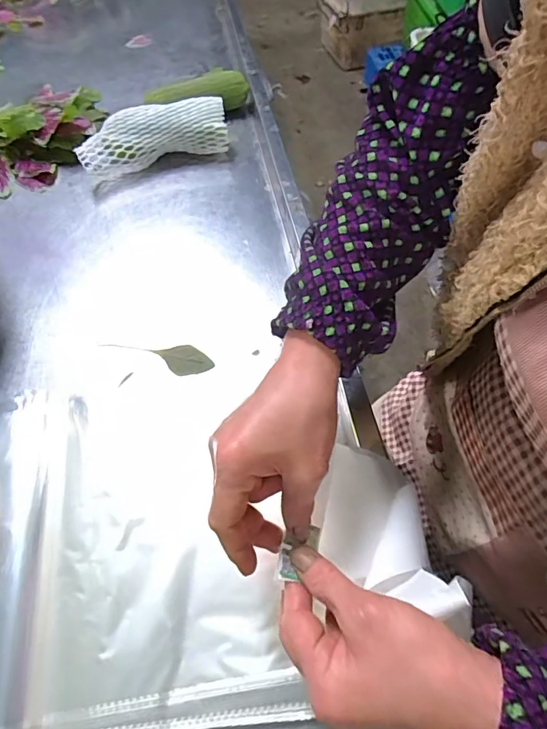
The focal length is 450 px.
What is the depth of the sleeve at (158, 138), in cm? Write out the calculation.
Opposite edges: (75, 154), (225, 118)
Real size ≈ 22.9 cm
Apparent size = sqrt((225 - 75)^2 + (154 - 118)^2) = 154 px
Depth = focal length * real size / apparent size = 450 * 22.9 / 154 = 66.9 cm
